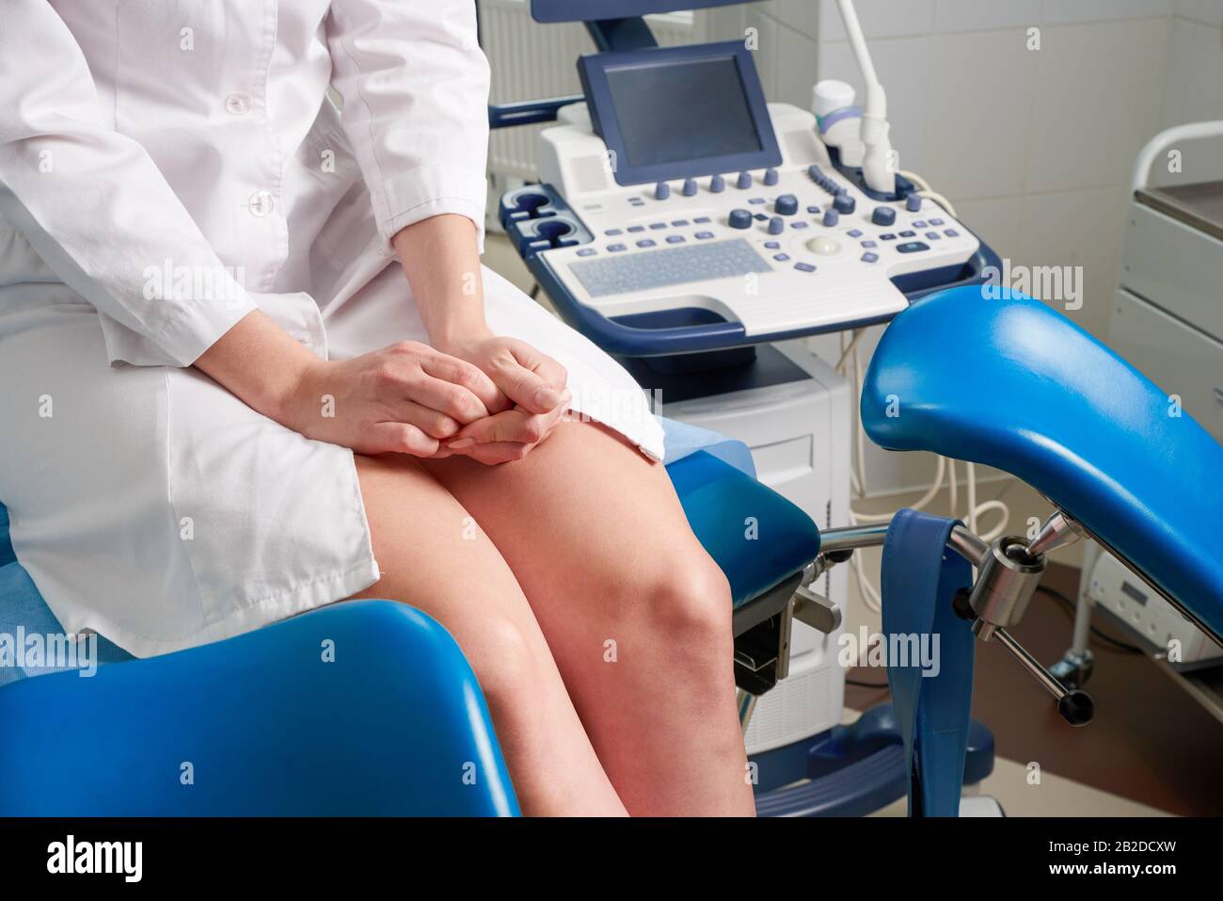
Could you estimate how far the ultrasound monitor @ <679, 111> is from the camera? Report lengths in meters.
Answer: 2.442 meters
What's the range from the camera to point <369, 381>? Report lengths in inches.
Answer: 63.3 inches
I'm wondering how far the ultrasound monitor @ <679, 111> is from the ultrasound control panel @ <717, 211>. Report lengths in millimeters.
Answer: 157 millimeters
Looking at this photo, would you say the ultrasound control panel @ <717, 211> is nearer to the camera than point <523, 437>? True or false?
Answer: False
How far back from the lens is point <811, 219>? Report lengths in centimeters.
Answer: 234.8 centimeters
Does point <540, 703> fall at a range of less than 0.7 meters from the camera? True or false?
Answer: False
